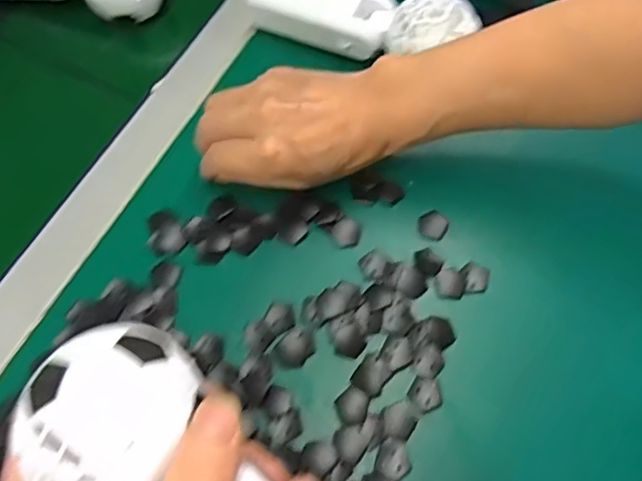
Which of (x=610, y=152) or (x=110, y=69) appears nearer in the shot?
(x=610, y=152)

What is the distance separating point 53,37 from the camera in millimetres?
502

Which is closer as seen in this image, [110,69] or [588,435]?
[588,435]

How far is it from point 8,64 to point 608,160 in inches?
18.43

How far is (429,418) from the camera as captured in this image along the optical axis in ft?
1.063

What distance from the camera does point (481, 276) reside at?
0.353 metres

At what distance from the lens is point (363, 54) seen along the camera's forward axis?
422 millimetres

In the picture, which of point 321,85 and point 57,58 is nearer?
point 321,85

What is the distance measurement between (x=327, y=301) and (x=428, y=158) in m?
0.121

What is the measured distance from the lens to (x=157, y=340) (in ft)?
0.739

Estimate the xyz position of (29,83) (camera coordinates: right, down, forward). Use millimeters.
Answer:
(-245, -133, 503)

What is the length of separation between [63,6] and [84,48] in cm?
3.7

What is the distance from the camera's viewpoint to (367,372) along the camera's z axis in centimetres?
33.9

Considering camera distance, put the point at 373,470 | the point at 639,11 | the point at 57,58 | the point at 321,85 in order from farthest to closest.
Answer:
1. the point at 57,58
2. the point at 321,85
3. the point at 373,470
4. the point at 639,11

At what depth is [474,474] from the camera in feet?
1.035

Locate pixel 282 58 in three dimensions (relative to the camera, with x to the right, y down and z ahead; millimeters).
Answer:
(-30, -144, 460)

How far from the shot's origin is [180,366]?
218mm

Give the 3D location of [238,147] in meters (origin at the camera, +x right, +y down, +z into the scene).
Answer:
(-0.048, -0.054, 0.344)

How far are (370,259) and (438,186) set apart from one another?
7.2cm

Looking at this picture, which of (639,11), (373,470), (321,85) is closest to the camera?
(639,11)

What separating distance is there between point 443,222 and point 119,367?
0.228 metres

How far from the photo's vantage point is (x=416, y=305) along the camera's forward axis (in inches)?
13.84

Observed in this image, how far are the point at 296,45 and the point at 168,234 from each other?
18.1 cm
